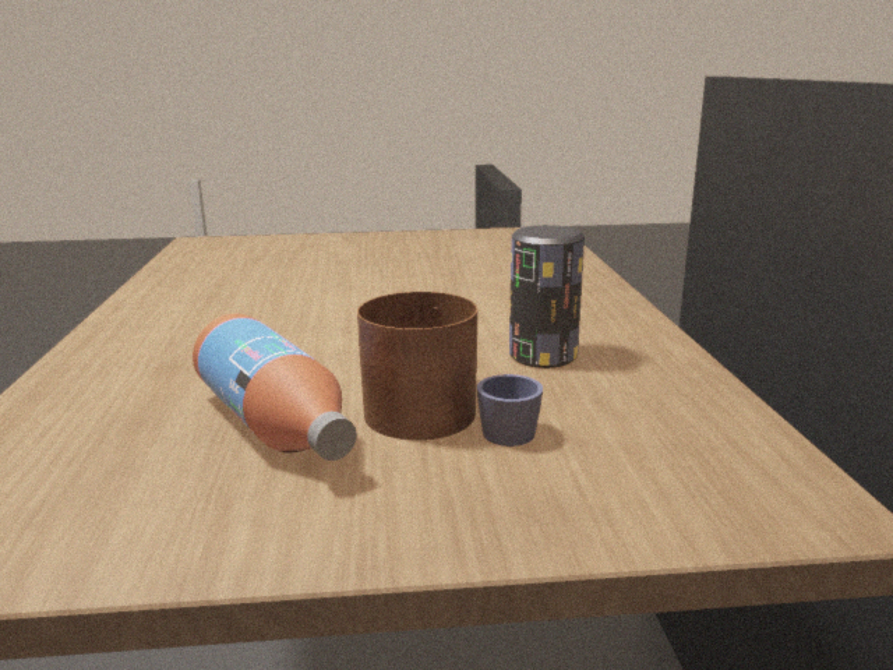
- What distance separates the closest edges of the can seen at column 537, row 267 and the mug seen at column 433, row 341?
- 7.1 centimetres
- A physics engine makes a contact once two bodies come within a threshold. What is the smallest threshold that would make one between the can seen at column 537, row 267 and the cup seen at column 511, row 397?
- 10.6 centimetres
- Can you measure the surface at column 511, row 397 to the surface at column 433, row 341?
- 8.8 centimetres
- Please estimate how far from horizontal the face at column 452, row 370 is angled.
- 89°
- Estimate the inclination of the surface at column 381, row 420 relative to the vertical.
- 2°
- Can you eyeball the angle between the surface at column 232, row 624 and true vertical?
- 0°
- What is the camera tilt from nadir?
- 70°
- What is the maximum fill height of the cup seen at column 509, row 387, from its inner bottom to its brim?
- 3.7 centimetres
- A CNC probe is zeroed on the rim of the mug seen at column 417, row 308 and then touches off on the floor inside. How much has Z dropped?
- 8.7 centimetres
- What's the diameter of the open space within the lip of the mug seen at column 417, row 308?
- 9.0 centimetres
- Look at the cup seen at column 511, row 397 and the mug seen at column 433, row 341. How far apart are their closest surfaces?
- 0.7 centimetres
